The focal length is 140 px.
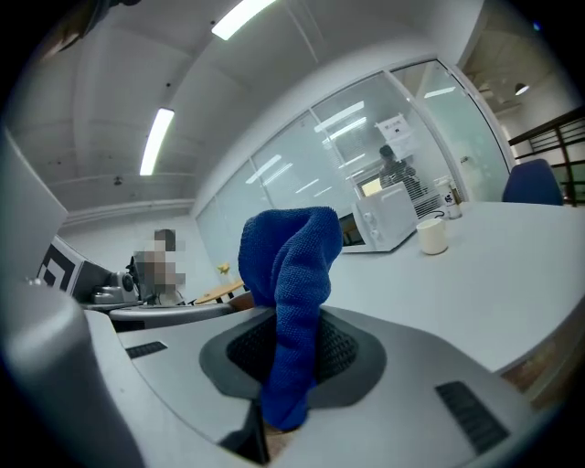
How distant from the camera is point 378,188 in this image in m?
1.283

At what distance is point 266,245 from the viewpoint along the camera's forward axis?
99 millimetres

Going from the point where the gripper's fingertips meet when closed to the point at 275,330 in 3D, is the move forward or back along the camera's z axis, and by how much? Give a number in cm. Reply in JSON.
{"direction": "back", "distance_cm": 2.5}

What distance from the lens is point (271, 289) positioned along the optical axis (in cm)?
9.6

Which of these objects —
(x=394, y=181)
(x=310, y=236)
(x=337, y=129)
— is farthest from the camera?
(x=337, y=129)

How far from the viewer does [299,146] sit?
1576 millimetres

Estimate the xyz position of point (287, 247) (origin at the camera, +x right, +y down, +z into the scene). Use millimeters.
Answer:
(-5, 7, 89)

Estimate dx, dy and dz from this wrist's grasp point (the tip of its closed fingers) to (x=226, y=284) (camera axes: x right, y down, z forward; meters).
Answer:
(-0.959, 0.626, 1.647)

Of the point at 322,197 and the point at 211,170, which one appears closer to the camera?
the point at 322,197

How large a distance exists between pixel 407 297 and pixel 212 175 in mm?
3154

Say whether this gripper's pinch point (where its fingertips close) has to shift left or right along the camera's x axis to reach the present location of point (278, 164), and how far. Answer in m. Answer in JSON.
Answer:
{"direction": "left", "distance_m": 0.227}

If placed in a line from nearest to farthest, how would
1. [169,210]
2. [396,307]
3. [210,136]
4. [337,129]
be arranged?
1. [396,307]
2. [337,129]
3. [210,136]
4. [169,210]

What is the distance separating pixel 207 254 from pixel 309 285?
353.2cm

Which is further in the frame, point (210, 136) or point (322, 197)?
point (210, 136)

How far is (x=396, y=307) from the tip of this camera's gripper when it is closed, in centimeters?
26.4

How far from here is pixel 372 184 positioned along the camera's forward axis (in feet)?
4.280

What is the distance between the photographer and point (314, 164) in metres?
1.534

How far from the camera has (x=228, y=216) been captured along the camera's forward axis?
7.718 ft

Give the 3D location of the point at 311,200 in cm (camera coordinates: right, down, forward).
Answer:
(18.8, -42.6, 163.3)

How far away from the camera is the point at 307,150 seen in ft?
5.047

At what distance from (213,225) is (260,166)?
5.225 feet

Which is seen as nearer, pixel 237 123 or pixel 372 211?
pixel 372 211

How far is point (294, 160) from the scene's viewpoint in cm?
163.4

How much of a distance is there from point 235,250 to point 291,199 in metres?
1.438

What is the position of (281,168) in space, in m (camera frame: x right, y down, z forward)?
(-0.195, -0.902, 1.740)

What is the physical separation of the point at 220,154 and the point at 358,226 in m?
2.768

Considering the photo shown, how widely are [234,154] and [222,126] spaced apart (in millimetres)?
720
